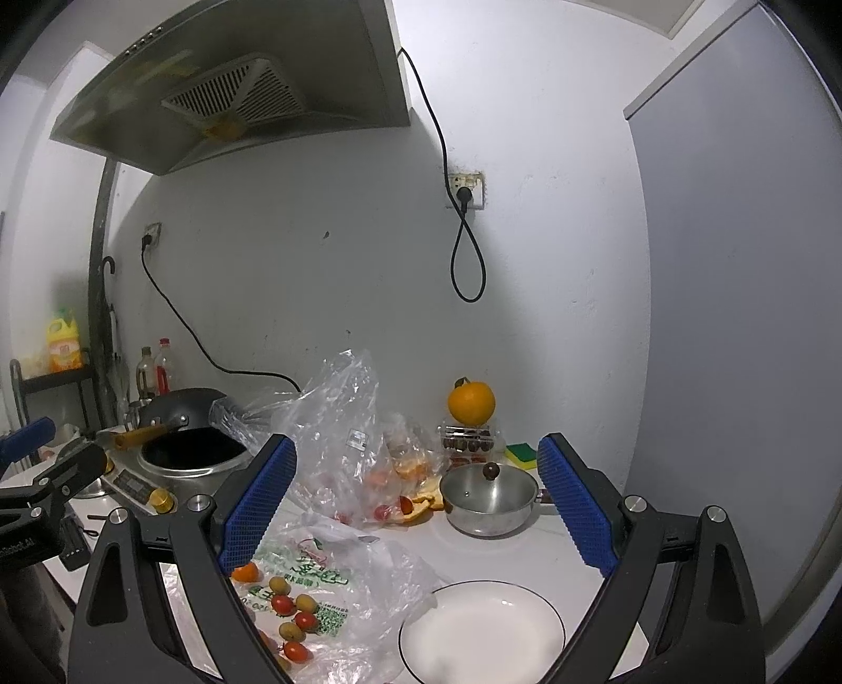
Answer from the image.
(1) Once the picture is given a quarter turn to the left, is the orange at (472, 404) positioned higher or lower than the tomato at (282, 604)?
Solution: higher
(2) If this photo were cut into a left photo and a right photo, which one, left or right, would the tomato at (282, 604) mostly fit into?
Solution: left
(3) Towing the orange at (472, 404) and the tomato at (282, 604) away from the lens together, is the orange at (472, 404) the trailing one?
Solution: no
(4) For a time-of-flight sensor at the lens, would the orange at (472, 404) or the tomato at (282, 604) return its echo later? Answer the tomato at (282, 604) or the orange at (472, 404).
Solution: the orange
